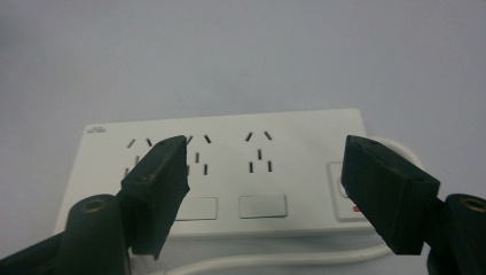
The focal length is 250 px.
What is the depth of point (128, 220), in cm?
7.0
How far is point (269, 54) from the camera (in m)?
0.25
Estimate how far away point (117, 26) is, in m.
0.29
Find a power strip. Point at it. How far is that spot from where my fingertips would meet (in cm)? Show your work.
Where the fingertips would meet: pixel (262, 151), depth ≈ 11.2 cm
Power strip: pixel (265, 157), depth ≈ 17.2 cm
Forward = object depth - fingertip depth = 17.2 - 11.2 = 6.0 cm
Right of the fingertips ≈ 0.7 cm
Down from the fingertips ≈ 0.8 cm
Total distance = √(forward² + right² + down²) = √(6.0² + 0.7² + 0.8²) = 6.1 cm
